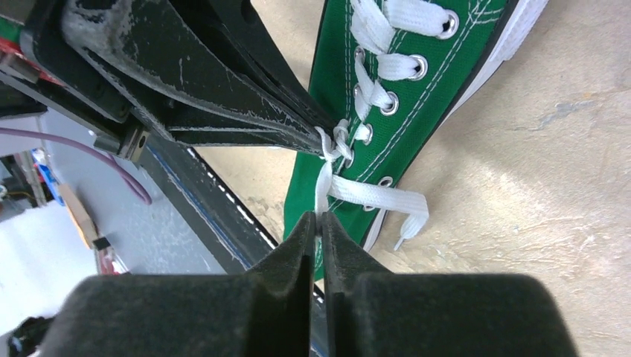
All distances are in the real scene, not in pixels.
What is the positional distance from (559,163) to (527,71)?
1.76 inches

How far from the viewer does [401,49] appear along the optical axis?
4.84 inches

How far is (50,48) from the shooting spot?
0.221ft

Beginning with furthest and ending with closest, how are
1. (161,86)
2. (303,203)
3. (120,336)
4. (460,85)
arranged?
1. (303,203)
2. (460,85)
3. (161,86)
4. (120,336)

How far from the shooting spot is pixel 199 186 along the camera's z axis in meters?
0.370

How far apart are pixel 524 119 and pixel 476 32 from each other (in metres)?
0.057

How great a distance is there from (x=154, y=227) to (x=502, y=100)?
51.0 centimetres

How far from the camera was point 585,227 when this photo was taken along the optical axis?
150mm

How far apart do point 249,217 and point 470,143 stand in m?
0.229

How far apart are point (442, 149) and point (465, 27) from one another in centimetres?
7.6

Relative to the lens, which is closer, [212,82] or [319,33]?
[212,82]

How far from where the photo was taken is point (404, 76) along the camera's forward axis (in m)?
0.123

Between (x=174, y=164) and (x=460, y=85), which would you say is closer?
(x=460, y=85)

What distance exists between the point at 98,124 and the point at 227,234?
0.264m

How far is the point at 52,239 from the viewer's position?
204.1 centimetres

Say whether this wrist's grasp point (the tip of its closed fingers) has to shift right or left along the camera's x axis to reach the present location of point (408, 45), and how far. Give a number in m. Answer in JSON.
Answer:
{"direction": "right", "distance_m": 0.034}

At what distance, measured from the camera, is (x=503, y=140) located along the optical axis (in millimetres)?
158

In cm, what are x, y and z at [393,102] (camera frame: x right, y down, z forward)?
(2.9, -3.3, 13.1)

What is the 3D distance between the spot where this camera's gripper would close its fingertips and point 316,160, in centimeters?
5.3

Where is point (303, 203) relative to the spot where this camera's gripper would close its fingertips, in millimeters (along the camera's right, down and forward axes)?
(-10, -3, 60)

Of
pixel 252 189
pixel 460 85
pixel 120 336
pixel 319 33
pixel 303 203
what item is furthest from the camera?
pixel 252 189

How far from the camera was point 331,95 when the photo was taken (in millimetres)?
177

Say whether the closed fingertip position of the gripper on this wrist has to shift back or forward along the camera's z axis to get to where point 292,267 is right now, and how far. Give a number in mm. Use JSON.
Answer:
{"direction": "back", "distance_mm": 66}

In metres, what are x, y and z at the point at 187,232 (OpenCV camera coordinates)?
(-0.179, 0.065, 0.432)

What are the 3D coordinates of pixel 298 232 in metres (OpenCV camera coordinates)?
(-0.008, 0.017, 0.113)

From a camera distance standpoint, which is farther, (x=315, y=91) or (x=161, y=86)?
(x=315, y=91)

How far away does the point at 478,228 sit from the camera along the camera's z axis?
184 millimetres
